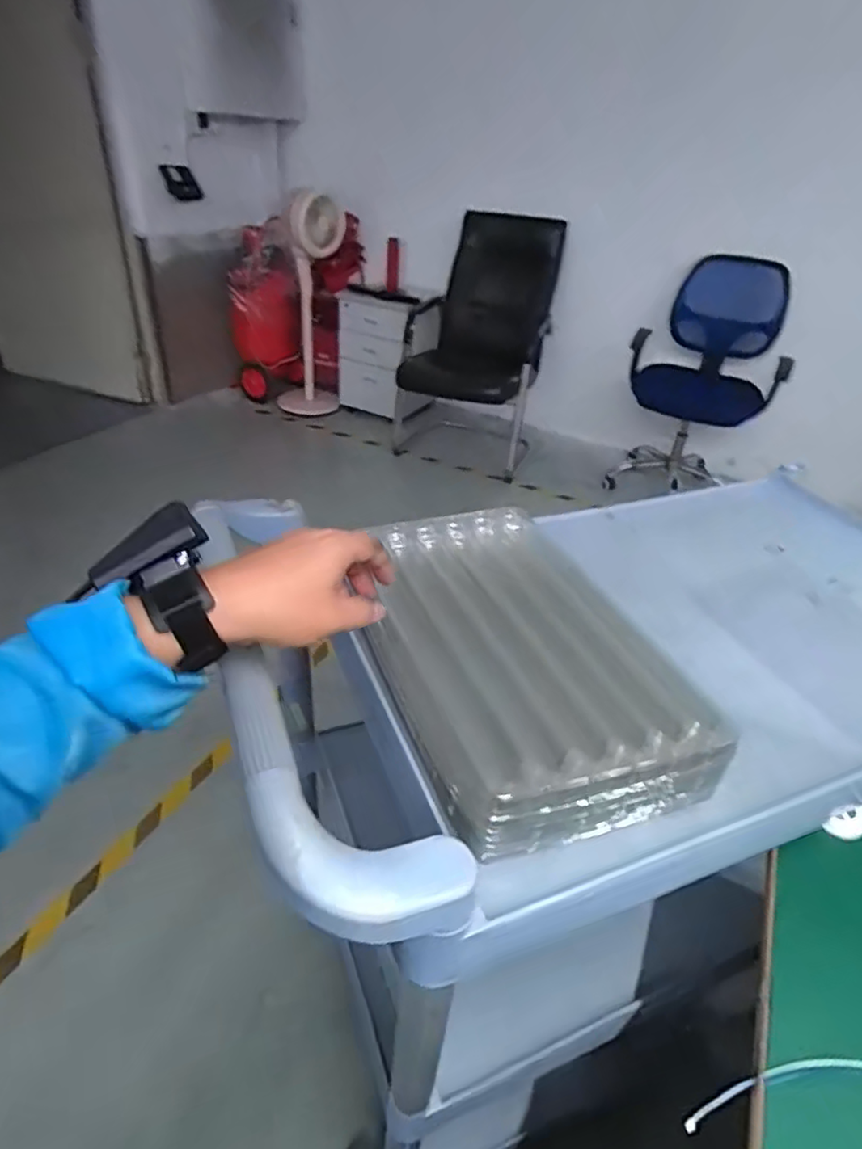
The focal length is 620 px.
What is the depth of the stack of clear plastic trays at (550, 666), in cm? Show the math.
Endpoints: (474, 512), (617, 829)
True size ~ 32.9 cm
Size in pixels = sqrt((617 - 474)**2 + (829 - 512)**2) = 348 px
Depth = focal length * true size / size in pixels = 620 * 32.9 / 348 = 58.6 cm
